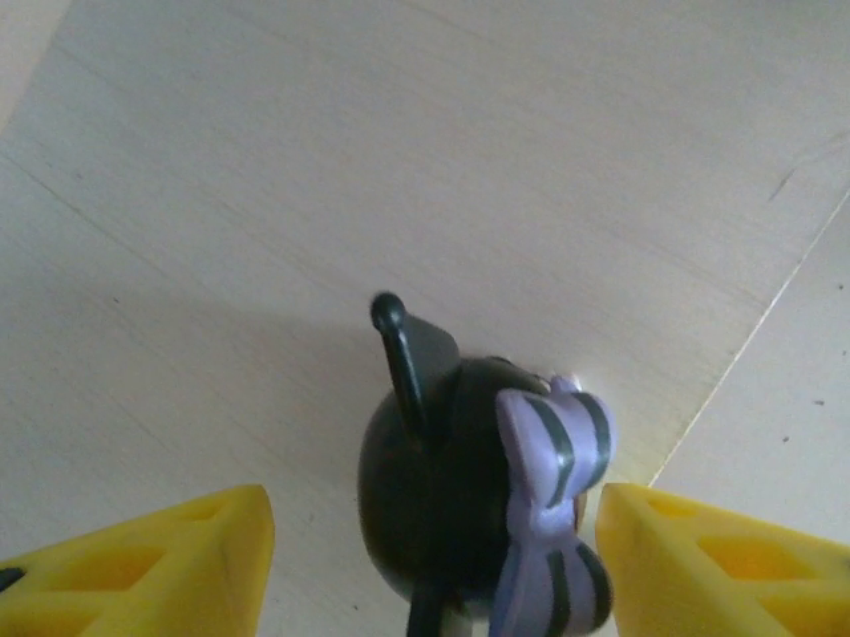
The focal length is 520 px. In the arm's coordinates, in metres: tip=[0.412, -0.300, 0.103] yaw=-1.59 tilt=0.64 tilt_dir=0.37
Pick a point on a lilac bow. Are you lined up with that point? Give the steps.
Lilac bow: pixel (553, 591)
Where the gripper would land, going straight down: (434, 511)
Offset right in the picture ≈ 0.022 m
Offset up in the picture ≈ -0.002 m
Picture right, in the arm's axes = (cos(yaw), sin(yaw)) = (cos(-1.59), sin(-1.59)) = (-0.019, -1.000)
Picture up, in the arm's axes = (-sin(yaw), cos(yaw)) = (1.000, -0.019)
Move = offset right * picture right + offset up * picture up = 0.022 * (-0.019, -1.000) + (-0.002) * (1.000, -0.019) = (-0.002, -0.022) m
New position = tip + move = (0.412, -0.300) + (-0.002, -0.022) = (0.410, -0.322) m
Length of the move = sqrt((-0.002)^2 + (-0.022)^2) = 0.022 m
Lined up (within 0.02 m)? 0.022 >= 0.02, so no
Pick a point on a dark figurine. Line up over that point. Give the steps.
Dark figurine: pixel (482, 454)
Where the gripper would land, going straight down: (434, 511)
Offset right in the picture ≈ 0.013 m
Offset up in the picture ≈ 0.012 m
Picture right, in the arm's axes = (cos(yaw), sin(yaw)) = (cos(-1.59), sin(-1.59)) = (-0.019, -1.000)
Picture up, in the arm's axes = (-sin(yaw), cos(yaw)) = (1.000, -0.019)
Move = offset right * picture right + offset up * picture up = 0.013 * (-0.019, -1.000) + 0.012 * (1.000, -0.019) = (0.012, -0.013) m
New position = tip + move = (0.412, -0.300) + (0.012, -0.013) = (0.424, -0.313) m
Length of the move = sqrt(0.012^2 + (-0.013)^2) = 0.018 m
Already lined up (within 0.02 m)? 0.018 < 0.02, so yes
